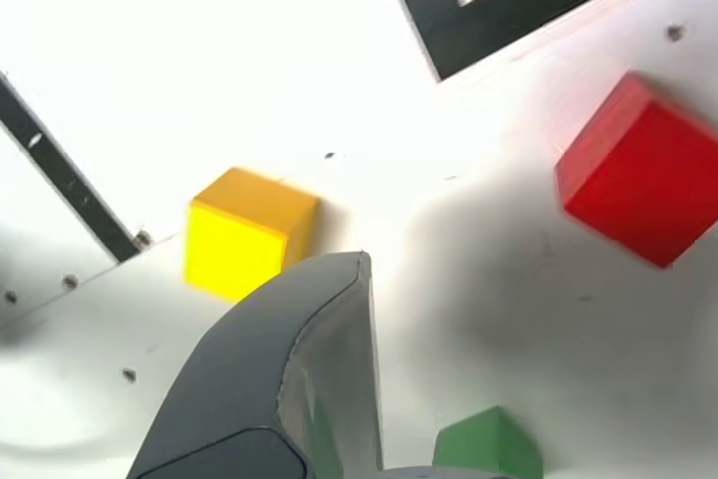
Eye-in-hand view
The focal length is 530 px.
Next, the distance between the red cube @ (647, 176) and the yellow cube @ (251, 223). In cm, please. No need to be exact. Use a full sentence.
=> The straight-line distance between the red cube @ (647, 176) and the yellow cube @ (251, 223) is 13 cm.
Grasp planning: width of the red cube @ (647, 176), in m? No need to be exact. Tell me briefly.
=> The red cube @ (647, 176) is approximately 0.05 m in width.
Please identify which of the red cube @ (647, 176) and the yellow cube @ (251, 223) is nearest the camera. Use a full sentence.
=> Between the yellow cube @ (251, 223) and the red cube @ (647, 176), the nearer to the camera turns out to be the red cube.
